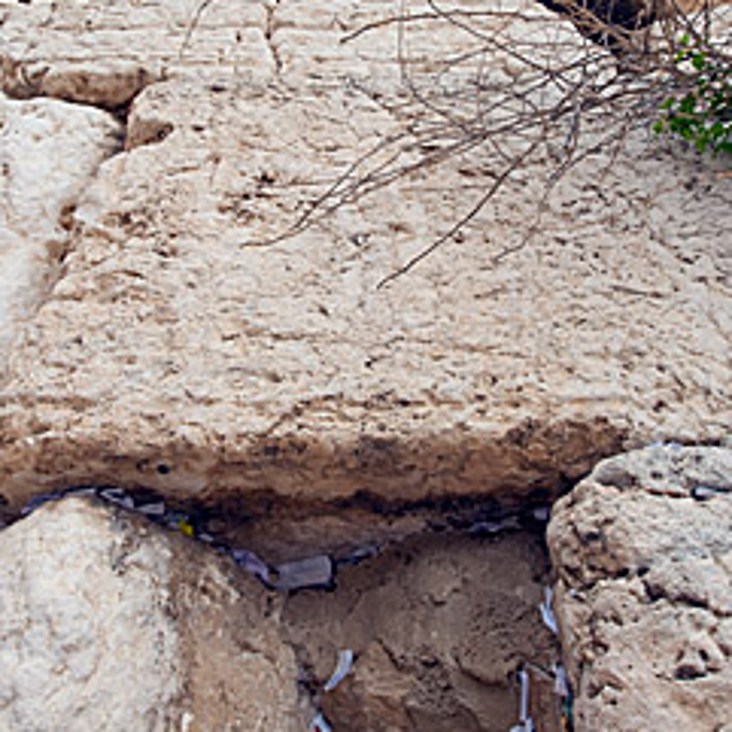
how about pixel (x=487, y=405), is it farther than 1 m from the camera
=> yes
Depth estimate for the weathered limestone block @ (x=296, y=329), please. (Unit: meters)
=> 1.908
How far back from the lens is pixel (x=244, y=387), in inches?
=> 71.1
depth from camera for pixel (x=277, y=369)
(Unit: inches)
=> 72.3
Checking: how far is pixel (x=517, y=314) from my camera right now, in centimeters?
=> 193.4
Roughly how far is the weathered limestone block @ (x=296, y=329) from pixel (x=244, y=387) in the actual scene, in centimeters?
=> 16.9
